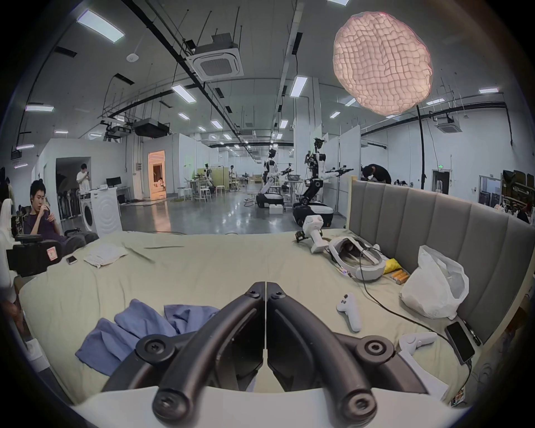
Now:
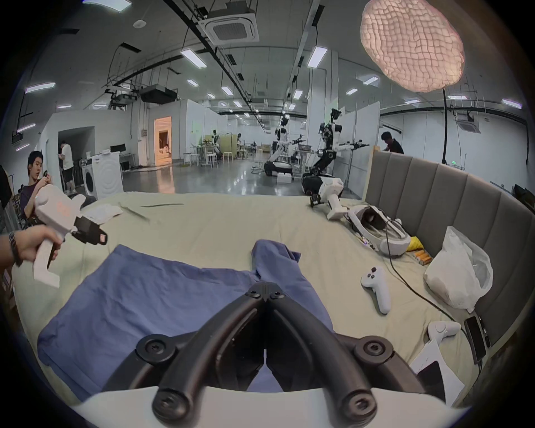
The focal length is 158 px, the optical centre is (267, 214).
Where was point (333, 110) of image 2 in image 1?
[317, 140]
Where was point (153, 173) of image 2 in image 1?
[148, 208]
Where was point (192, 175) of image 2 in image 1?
[187, 210]
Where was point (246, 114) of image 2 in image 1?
[236, 145]
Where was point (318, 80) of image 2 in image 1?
[301, 108]
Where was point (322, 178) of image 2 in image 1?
[311, 207]
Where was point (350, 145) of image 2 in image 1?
[336, 172]
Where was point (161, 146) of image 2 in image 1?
[155, 180]
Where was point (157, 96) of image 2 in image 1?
[150, 130]
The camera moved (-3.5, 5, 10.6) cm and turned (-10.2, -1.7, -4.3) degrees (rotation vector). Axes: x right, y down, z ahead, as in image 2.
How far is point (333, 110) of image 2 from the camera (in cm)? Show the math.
Same point in image 1: (317, 140)
Lens distortion: too large to triangulate
Depth by eye ≈ 204.7 cm
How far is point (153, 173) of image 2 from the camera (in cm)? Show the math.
Same point in image 1: (148, 208)
Lens distortion: too large to triangulate
Depth by eye ≈ 419.4 cm
